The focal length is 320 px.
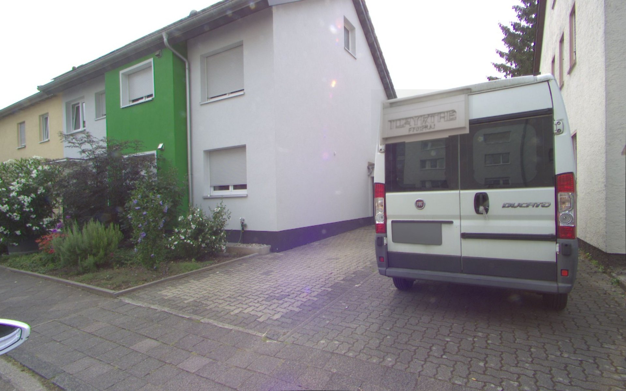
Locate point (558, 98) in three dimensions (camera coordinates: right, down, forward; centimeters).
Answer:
(237, -96, 310)

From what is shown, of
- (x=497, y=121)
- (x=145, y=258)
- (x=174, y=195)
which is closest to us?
(x=497, y=121)

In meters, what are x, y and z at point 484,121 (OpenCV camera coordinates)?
(1.79, -0.81, 3.36)

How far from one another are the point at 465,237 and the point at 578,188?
1.08 meters

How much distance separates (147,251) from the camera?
6.13m

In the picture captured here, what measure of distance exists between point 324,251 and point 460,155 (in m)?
5.14

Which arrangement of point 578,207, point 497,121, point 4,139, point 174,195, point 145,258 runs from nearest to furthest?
point 578,207
point 497,121
point 145,258
point 174,195
point 4,139

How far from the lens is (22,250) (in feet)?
27.4

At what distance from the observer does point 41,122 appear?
1488 centimetres

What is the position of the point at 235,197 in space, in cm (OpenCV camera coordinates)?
(-212, -10, 876)

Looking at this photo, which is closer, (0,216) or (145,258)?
(145,258)

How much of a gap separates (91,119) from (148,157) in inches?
203

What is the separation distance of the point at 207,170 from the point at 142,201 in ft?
8.71

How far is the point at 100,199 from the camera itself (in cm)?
814

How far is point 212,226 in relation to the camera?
726cm

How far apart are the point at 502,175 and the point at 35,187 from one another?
10.3 metres

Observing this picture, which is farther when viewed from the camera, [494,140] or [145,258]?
[145,258]

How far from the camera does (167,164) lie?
941 cm

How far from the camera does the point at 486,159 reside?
3347mm

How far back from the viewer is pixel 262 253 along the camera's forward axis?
307 inches

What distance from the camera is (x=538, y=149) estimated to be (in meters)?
3.14

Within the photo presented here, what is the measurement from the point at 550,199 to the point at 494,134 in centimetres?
80

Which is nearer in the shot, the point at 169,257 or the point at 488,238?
the point at 488,238
